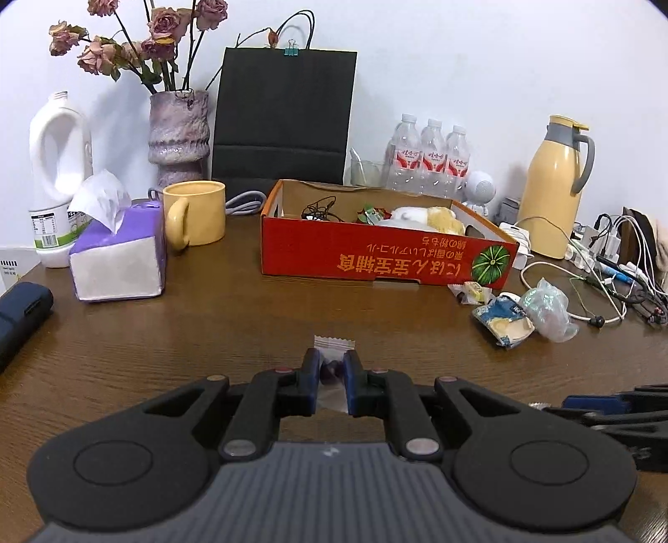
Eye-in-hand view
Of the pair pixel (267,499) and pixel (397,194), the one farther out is pixel (397,194).
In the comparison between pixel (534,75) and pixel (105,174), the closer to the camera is pixel (105,174).
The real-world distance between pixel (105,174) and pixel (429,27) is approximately 71 cm.
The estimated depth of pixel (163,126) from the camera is 47 cm.
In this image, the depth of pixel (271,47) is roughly 45 cm.
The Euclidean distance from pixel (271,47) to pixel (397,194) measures 37 cm.
